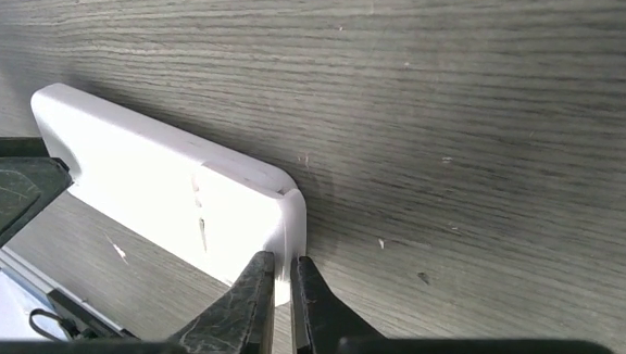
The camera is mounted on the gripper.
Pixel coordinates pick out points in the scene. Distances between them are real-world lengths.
Going straight from pixel (182,100) to pixel (110,229) covers 143 mm.
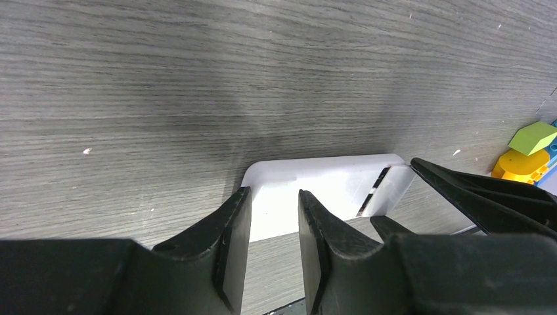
Going straight from pixel (148,26) to pixel (525,195) covers 227 mm.
